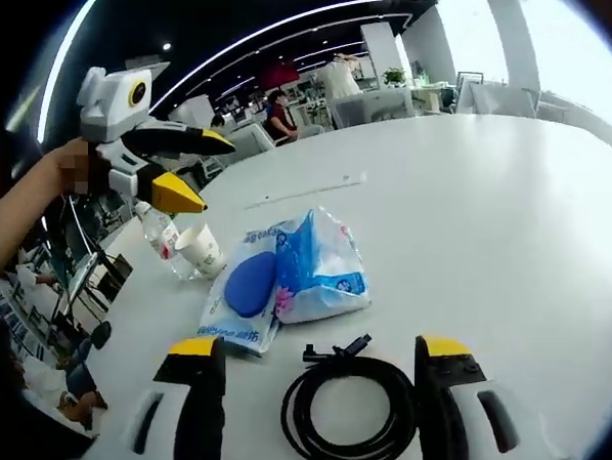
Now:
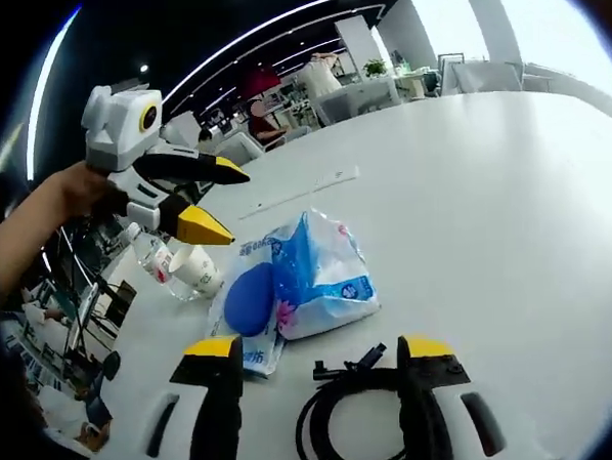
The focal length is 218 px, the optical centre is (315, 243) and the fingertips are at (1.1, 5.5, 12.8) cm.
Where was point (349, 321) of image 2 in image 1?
[341, 312]
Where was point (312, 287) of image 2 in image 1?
[312, 277]
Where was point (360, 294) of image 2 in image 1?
[353, 289]
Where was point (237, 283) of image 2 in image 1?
[240, 267]
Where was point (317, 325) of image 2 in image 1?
[311, 312]
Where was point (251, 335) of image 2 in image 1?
[248, 316]
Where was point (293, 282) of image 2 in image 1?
[294, 271]
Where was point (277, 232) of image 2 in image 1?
[283, 224]
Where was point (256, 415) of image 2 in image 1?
[247, 393]
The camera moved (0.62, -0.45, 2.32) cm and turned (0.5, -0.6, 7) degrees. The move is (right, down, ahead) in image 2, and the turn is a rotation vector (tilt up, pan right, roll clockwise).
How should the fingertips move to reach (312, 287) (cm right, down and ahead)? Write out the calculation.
Match in image 1: (312, 277)
Lens distortion: small
Without the rotation = (312, 277) rotated by (-0.5, 0.6, -7) degrees = (319, 279)
Disparity in y = 279 - 287 = -8 px, too small to triangulate
Depth by eye ≈ 19.5 cm
Right of the camera = (x - centre x) · depth / focal length = (312 - 315) · 19.5 / 218 = -0.3 cm
Down from the camera = (y - centre y) · depth / focal length = (287 - 243) · 19.5 / 218 = 3.9 cm
Offset = (right, down, depth) - fingertips = (-0.3, 3.9, 19.5) - (1.1, 5.5, 12.8) = (-1.4, -1.6, 6.7) cm
Would closing now pinch that exact spot? no
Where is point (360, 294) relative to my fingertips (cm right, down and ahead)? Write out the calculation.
Match in image 1: (353, 289)
Lens distortion: small
Without the rotation = (353, 289) rotated by (-0.5, 0.6, -7) degrees = (361, 286)
Disparity in y = 286 - 294 = -8 px, too small to triangulate
Depth by eye ≈ 19.7 cm
Right of the camera ≈ 4.3 cm
Down from the camera ≈ 4.8 cm
Offset = (right, down, depth) - fingertips = (4.3, 4.8, 19.7) - (1.1, 5.5, 12.8) = (3.2, -0.7, 6.9) cm
Would closing now pinch that exact spot? no
